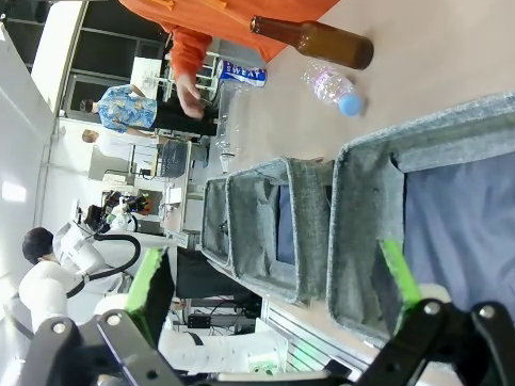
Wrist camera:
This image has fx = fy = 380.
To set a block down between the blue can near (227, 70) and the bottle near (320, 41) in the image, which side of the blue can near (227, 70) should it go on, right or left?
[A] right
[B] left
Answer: A
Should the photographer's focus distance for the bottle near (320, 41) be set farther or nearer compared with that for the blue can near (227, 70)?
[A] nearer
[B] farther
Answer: A
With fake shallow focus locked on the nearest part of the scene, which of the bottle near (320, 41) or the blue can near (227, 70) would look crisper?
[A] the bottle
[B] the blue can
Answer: A
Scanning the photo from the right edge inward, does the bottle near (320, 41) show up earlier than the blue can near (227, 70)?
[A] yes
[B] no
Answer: A
